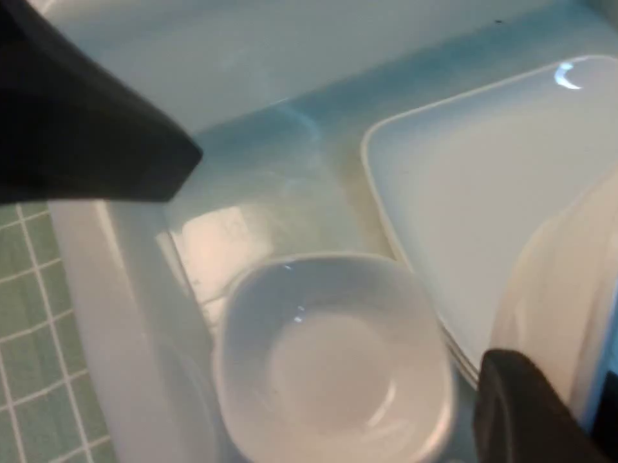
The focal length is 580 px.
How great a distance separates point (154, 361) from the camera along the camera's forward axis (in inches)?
10.01

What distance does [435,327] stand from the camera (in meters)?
0.320

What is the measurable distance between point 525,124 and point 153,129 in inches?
13.89

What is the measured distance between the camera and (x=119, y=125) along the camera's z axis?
0.496 ft

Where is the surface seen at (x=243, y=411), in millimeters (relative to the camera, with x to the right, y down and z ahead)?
(-34, 95, 305)

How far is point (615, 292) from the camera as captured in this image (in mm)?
92

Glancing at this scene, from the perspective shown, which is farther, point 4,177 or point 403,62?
point 403,62

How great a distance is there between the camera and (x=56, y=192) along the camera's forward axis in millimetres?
153

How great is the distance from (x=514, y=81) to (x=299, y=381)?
0.943 feet

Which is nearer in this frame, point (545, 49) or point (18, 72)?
point (18, 72)

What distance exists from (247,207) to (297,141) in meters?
0.076

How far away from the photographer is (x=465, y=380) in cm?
34.9

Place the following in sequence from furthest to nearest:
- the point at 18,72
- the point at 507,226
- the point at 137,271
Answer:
the point at 507,226 > the point at 137,271 > the point at 18,72

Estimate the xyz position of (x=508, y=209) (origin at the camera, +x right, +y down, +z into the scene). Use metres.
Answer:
(0.140, -0.016, 0.408)

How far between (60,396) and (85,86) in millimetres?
312

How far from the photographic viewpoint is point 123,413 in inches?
9.67

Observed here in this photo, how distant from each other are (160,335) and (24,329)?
0.666ft

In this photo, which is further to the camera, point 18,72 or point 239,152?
point 239,152

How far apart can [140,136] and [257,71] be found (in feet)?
1.170

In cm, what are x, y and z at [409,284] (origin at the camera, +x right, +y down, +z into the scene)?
(5.8, 3.1, 33.6)

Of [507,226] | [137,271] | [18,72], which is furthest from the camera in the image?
[507,226]

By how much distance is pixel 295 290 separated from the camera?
13.84 inches

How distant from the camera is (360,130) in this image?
494 millimetres
